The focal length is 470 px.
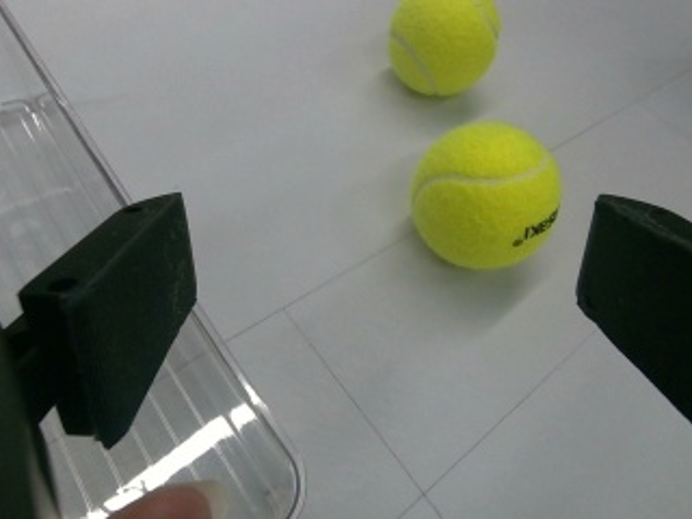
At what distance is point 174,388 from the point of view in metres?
0.178

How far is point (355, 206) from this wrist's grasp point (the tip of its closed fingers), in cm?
13.6

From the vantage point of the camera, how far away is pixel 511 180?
183 mm

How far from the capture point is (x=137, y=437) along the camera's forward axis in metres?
0.166

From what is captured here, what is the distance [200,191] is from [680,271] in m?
0.206

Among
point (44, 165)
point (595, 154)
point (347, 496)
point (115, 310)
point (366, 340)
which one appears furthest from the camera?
point (595, 154)

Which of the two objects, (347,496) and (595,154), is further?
(595,154)

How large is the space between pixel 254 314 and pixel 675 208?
10.07 inches

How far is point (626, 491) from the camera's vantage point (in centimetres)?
18.0

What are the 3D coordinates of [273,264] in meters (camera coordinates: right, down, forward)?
(-0.033, 0.002, 0.215)

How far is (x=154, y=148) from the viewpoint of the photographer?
0.805 feet

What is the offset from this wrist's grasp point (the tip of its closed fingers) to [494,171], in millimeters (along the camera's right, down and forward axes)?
(51, -30, 76)

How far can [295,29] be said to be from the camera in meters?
0.324

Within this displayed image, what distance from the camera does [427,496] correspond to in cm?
16.9

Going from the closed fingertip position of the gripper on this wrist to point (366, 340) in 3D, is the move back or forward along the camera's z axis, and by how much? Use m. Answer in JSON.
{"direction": "forward", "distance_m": 0.092}

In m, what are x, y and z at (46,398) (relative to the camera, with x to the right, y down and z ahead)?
(-0.042, 0.020, 0.067)

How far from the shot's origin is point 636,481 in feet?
0.599

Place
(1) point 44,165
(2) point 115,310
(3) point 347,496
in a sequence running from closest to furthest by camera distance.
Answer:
(2) point 115,310 < (3) point 347,496 < (1) point 44,165

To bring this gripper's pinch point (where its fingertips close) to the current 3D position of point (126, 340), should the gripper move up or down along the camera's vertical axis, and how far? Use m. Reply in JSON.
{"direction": "down", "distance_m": 0.018}

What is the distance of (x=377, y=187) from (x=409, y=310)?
74 mm

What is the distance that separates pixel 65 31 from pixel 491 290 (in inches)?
11.76

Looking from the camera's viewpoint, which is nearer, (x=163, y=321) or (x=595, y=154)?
(x=163, y=321)

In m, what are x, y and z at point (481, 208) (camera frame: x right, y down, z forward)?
(0.053, -0.020, 0.184)

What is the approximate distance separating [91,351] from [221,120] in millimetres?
219

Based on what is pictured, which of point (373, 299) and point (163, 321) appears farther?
point (373, 299)

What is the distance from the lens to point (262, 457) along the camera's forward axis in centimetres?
16.9

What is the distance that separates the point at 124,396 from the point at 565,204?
0.834ft
